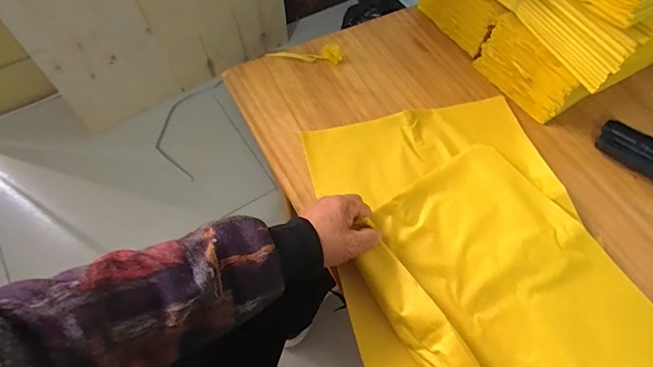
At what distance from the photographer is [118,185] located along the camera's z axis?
1.01 metres

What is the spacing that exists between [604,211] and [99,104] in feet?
3.57

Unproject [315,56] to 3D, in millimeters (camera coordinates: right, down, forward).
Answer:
(-15, -190, 613)

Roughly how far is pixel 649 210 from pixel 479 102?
0.833 ft

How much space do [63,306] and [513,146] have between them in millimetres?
502

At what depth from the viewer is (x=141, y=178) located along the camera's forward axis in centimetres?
102.2

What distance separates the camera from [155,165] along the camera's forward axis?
1045mm

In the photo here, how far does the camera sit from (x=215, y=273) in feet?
1.08

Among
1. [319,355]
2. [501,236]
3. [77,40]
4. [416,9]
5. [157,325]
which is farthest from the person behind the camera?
[77,40]

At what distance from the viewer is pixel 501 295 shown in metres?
0.42

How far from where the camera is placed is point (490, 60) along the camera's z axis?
58.3 centimetres

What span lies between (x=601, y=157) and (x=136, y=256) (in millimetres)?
555

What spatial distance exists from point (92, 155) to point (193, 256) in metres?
0.87

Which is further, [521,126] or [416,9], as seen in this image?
[416,9]

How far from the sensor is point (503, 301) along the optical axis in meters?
0.42

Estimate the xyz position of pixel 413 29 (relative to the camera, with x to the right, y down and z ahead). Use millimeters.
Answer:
(142, -249, 653)

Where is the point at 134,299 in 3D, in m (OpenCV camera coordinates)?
(-0.137, 0.084, 0.305)

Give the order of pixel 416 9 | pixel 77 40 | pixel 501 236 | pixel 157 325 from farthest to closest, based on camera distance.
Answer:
pixel 77 40 → pixel 416 9 → pixel 501 236 → pixel 157 325

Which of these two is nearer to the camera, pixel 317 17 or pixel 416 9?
pixel 416 9

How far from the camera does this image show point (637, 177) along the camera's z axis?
506 millimetres

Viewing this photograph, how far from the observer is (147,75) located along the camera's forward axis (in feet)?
3.55

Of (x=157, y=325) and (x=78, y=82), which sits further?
(x=78, y=82)

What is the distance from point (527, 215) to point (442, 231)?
0.10m
